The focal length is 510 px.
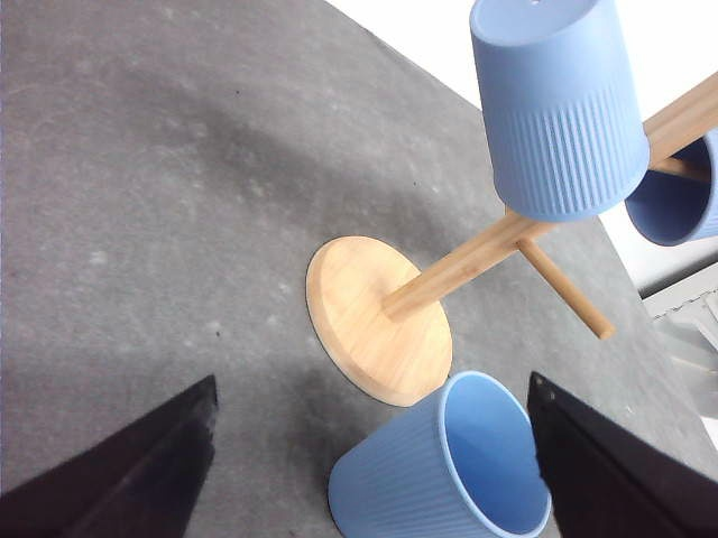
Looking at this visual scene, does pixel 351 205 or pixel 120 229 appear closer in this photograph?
pixel 120 229

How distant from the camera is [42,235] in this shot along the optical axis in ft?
0.905

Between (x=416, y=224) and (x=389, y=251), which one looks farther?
(x=416, y=224)

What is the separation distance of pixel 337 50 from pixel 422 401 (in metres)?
0.507

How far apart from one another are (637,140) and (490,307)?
32.8cm

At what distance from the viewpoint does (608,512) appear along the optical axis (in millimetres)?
89

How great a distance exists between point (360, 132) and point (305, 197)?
0.164 m

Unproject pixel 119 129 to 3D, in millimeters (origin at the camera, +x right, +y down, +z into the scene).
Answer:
(-172, -94, 348)

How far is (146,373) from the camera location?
0.901 ft

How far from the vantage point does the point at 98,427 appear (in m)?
0.246

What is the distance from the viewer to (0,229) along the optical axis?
26.4 centimetres

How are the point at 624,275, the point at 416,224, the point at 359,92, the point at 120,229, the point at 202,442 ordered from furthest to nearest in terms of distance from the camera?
the point at 624,275
the point at 359,92
the point at 416,224
the point at 120,229
the point at 202,442

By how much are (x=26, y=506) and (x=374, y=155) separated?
0.525 m

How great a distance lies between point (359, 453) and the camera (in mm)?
300

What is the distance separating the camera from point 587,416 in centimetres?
10.4

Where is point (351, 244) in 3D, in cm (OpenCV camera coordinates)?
(-1.9, -2.0, 43.4)

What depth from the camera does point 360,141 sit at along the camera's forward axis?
56.5cm

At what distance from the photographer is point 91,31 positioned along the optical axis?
0.378 m

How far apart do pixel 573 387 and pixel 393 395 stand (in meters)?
0.315

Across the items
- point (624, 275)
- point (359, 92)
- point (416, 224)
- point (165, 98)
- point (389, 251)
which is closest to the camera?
point (165, 98)

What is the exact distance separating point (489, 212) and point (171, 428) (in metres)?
0.646

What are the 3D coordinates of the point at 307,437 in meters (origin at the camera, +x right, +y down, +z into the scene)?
(-0.041, 0.107, 0.321)
